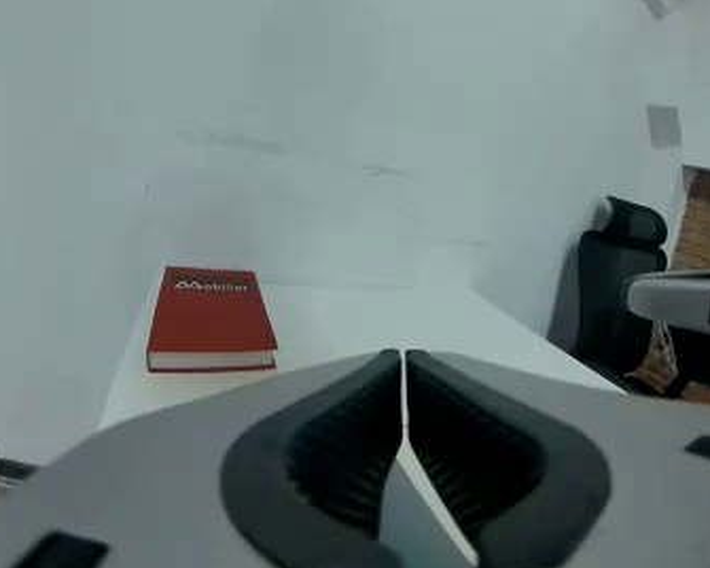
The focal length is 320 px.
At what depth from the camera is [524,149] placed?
76.2 centimetres

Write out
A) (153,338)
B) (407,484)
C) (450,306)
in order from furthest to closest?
(450,306), (153,338), (407,484)

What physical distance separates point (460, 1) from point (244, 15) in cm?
49.5

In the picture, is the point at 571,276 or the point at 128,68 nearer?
the point at 128,68

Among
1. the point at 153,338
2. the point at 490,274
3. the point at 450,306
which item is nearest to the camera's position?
the point at 153,338

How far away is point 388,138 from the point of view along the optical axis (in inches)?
24.53

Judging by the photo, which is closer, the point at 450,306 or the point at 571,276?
the point at 450,306

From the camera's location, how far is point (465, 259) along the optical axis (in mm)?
843

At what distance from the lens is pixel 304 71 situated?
0.509m

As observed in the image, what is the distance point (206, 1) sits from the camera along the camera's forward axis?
39.8cm

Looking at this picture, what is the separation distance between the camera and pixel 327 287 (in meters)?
0.728

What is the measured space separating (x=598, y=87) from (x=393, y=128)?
845 mm

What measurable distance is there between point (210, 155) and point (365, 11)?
0.417m

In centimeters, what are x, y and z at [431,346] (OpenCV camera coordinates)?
(13.8, 11.8, 59.2)

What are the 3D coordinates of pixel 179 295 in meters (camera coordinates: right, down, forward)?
(-0.279, 0.028, 0.497)

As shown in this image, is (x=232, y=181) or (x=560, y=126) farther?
(x=560, y=126)

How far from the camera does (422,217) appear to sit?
2.422ft

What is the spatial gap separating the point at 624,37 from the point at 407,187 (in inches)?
44.90

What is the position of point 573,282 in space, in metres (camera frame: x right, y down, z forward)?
(0.843, 0.033, 1.099)

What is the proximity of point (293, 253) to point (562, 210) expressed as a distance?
879 millimetres

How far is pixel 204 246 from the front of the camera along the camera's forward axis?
0.599 m

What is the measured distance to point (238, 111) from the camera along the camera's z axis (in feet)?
1.670

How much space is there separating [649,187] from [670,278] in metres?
1.556
